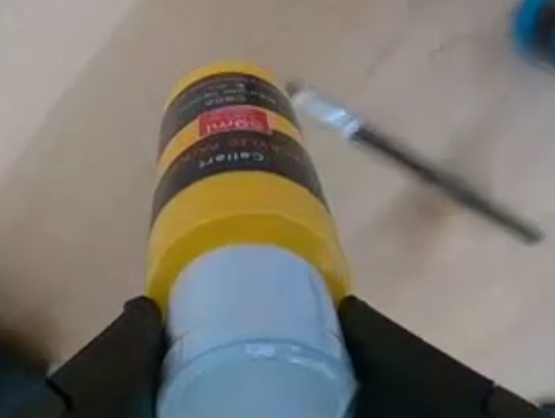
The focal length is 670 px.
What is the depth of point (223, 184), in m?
0.11
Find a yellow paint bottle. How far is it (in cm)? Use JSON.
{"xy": [247, 281], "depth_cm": 9.3}
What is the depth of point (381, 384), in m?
0.08
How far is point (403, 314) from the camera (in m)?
0.33
